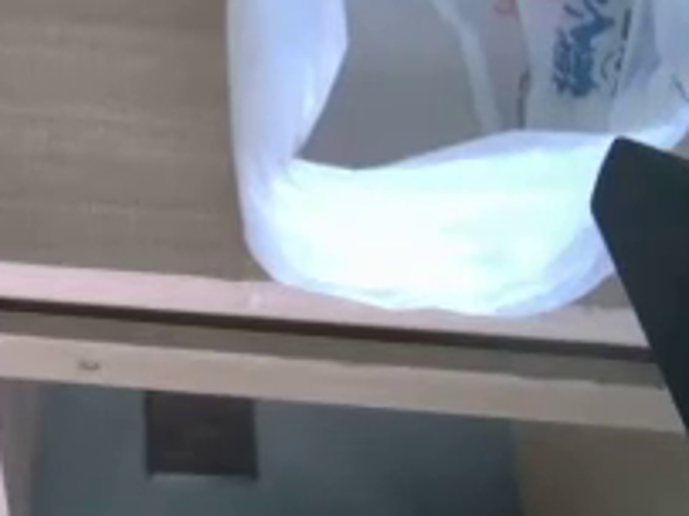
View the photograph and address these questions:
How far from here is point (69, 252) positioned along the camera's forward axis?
0.430m

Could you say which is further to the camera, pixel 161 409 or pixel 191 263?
pixel 161 409

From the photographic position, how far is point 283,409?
1179 mm

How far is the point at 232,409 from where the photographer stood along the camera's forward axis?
45.55 inches

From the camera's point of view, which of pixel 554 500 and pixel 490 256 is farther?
pixel 554 500

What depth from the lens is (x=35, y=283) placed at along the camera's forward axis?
0.431 m

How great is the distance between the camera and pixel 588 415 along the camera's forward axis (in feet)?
2.025

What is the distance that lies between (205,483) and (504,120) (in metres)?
0.693

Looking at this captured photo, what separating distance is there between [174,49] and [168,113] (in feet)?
0.125

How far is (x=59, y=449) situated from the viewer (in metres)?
1.096

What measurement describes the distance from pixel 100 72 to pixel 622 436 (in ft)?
2.061

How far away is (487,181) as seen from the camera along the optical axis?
0.377 meters

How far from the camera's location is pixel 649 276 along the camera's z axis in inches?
5.07

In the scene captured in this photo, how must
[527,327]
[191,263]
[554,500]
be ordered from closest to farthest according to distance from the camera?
[191,263] → [527,327] → [554,500]

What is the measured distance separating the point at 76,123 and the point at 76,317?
101 mm

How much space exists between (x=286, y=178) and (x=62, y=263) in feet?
0.362

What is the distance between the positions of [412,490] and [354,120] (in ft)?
2.380

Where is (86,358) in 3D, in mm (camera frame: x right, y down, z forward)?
(-124, 49, 532)

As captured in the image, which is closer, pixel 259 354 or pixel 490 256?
pixel 490 256

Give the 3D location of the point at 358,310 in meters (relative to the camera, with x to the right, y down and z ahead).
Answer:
(0.003, 0.021, 0.453)

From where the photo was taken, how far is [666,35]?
501mm

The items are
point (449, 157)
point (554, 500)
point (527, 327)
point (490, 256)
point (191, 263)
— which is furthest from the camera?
point (554, 500)

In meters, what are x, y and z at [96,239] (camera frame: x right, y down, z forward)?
(-0.098, -0.007, 0.437)
